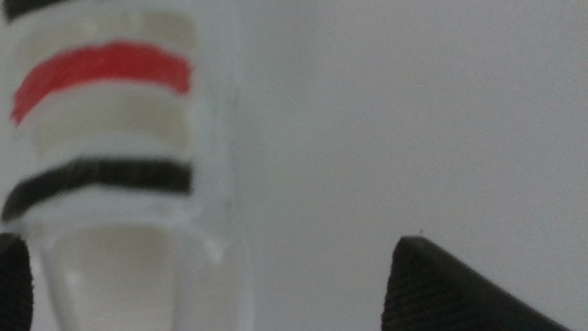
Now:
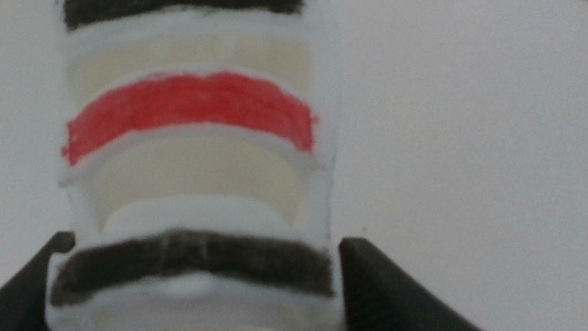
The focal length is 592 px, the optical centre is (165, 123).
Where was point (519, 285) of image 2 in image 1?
hidden
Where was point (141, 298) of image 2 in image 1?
moved
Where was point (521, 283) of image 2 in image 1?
hidden
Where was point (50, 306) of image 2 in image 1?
on the gripper
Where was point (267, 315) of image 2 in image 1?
moved
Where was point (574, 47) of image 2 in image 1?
[484, 13]
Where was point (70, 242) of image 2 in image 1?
on the gripper
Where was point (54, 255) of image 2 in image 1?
on the gripper
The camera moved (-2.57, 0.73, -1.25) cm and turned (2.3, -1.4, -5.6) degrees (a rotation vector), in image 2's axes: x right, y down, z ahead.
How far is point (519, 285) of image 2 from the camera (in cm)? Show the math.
Same point in image 1: hidden, so can't triangulate
Depth by eye ~ 17.1 cm
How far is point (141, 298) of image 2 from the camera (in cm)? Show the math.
Same point in image 1: it moved, so can't triangulate
Depth by eye ~ 8.5 cm
